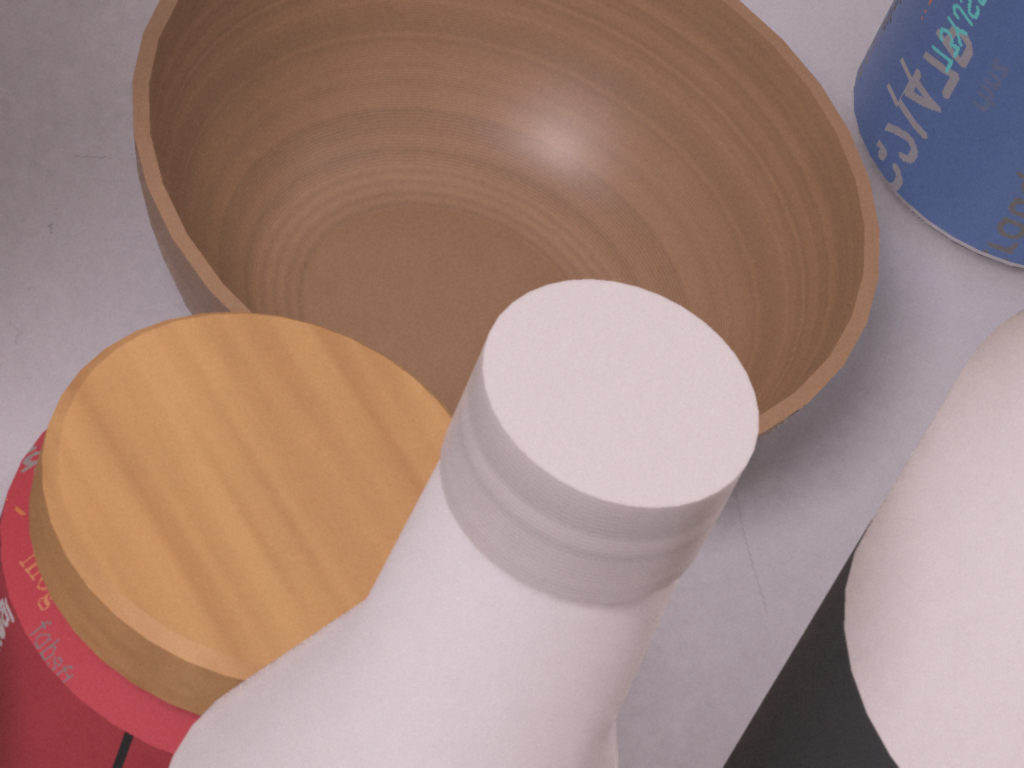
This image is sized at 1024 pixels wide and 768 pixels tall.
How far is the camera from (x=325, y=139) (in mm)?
682

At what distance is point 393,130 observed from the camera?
689 millimetres

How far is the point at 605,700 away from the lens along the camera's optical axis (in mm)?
382

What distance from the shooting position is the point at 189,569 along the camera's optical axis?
49.5cm

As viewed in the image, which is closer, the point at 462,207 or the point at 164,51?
the point at 164,51

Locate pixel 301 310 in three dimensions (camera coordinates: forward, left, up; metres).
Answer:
(0.661, 0.040, 0.014)

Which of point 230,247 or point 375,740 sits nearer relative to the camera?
point 375,740

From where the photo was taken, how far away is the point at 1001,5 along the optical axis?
26.96 inches

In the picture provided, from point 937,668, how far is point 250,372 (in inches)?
5.26

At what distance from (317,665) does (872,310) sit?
326mm

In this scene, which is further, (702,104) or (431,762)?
(702,104)

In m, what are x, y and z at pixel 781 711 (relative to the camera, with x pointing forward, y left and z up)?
(0.476, -0.037, -0.045)

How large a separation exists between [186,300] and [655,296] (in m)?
0.26

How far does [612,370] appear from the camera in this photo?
1.185 ft

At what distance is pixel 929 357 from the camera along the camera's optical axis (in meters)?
0.71

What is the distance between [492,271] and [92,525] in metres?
0.20

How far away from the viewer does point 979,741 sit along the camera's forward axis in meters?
0.43
